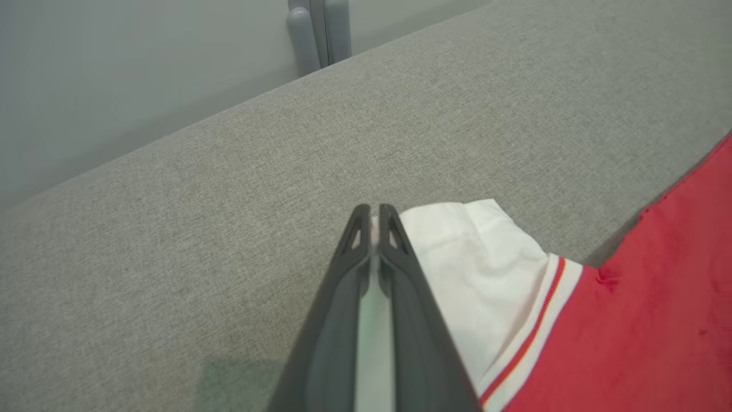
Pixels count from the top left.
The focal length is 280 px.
Q: Who is nearer to the camera, the spot at pixel <429, 64> or the spot at pixel <625, 282>?
A: the spot at pixel <625, 282>
Q: Can you estimate how far the spot at pixel <345, 72> is from the spot at pixel <429, 64> in mm?
A: about 67 millimetres
Q: Which is closer to the camera if you compare the spot at pixel <117, 356> and the spot at pixel <345, 72>?
A: the spot at pixel <117, 356>
Q: In this image, is the spot at pixel <585, 360> over 200 millimetres away from the camera?
A: no
Q: How far apart, point to point, are the spot at pixel <150, 333> and the spot at pixel <66, 207> in mm?
A: about 112 millimetres
Q: need distance the spot at pixel <117, 356> to the spot at pixel <585, 360>
Answer in mm.
A: about 236 millimetres
Q: Tell me the distance from the viewpoint to the spot at pixel <150, 333>. Answer in mm.
A: about 140 millimetres
